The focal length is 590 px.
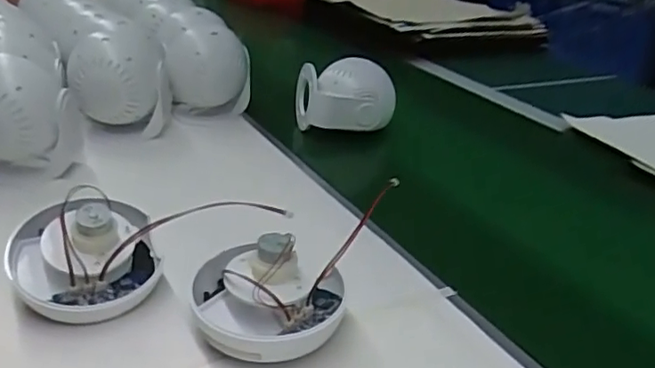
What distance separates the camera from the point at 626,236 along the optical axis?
74.8cm

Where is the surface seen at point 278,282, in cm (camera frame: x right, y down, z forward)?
(-3.3, 6.7, 40.0)

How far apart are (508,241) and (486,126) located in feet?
0.52

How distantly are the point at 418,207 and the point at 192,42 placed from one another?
1.225 feet

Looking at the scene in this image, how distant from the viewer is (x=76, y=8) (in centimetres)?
82.6

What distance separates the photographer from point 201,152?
702 mm

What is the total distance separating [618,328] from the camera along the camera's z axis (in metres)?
0.78

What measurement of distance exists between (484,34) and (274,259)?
0.92 m

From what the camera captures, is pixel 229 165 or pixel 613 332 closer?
pixel 229 165

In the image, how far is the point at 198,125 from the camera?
77.5cm

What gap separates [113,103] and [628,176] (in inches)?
24.99

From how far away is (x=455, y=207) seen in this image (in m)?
0.80

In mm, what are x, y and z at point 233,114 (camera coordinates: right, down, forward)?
(-130, -96, 817)

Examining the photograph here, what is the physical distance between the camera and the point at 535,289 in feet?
2.69

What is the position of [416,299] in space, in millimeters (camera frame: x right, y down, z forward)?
(70, 91, 466)

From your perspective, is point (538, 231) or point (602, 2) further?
point (602, 2)

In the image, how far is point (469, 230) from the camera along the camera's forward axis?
0.81 m

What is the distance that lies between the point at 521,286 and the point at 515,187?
0.15 meters

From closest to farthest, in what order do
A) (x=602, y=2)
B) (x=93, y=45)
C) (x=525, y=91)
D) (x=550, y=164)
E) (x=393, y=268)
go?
(x=393, y=268), (x=93, y=45), (x=550, y=164), (x=525, y=91), (x=602, y=2)

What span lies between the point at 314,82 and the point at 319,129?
0.06 m

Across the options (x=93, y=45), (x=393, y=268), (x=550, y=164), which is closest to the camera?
(x=393, y=268)

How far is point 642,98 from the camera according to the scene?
1063 mm

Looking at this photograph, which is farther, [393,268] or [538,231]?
[538,231]
